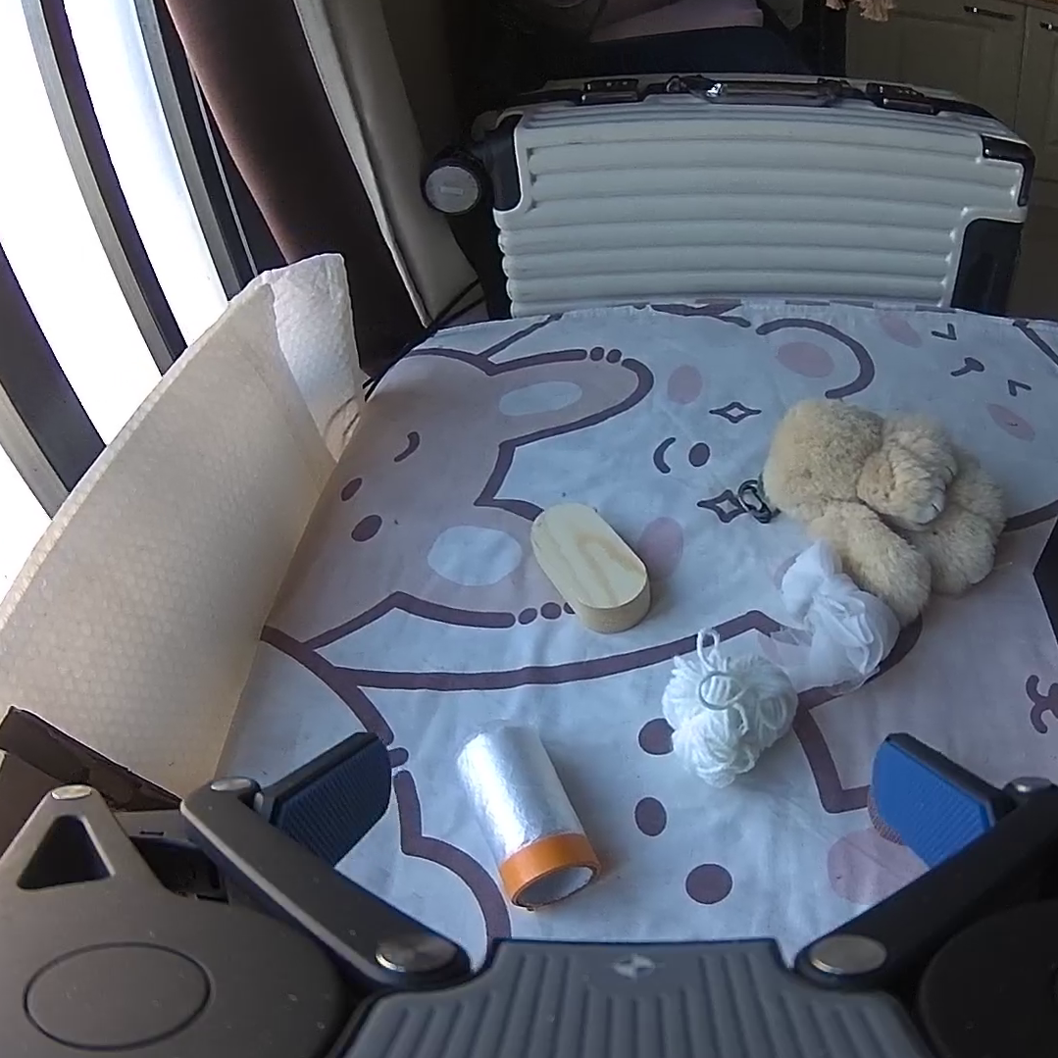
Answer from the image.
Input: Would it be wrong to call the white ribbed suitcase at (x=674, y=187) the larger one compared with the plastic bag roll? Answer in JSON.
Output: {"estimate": "no"}
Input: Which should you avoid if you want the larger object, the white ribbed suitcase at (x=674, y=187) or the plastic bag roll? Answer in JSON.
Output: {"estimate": "the plastic bag roll"}
